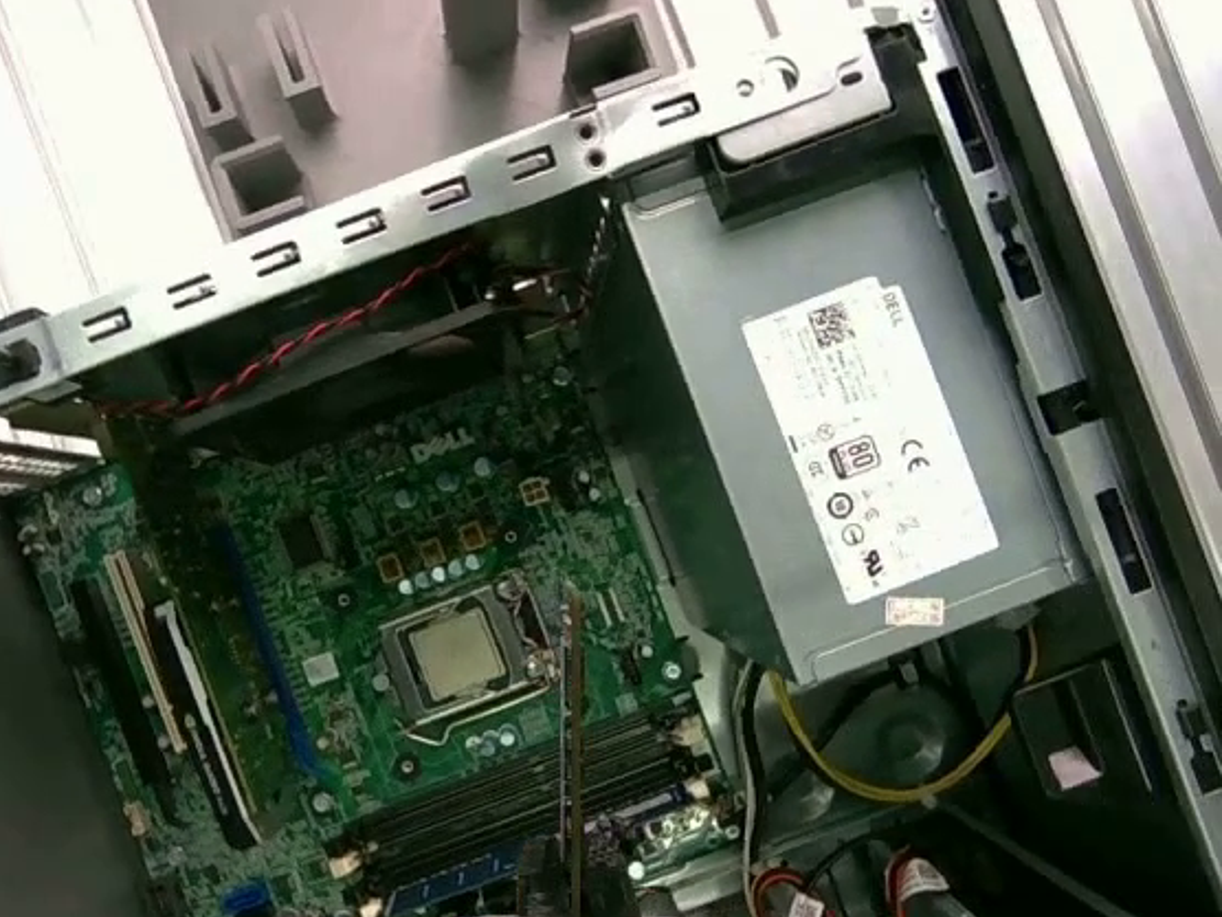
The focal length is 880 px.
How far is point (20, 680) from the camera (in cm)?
33.5
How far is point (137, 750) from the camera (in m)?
0.36
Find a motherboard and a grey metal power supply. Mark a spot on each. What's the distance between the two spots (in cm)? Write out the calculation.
Motherboard: at (310, 638), depth ≈ 36.7 cm
Grey metal power supply: at (809, 390), depth ≈ 22.5 cm
Gap in the image plane ≈ 18.1 cm
Depth gap = 36.7 - 22.5 = 14.2 cm
Distance = √(gap in the image plane² + depth gap²) = √(18.1² + 14.2²) = 23.0 cm
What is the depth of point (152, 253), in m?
0.38
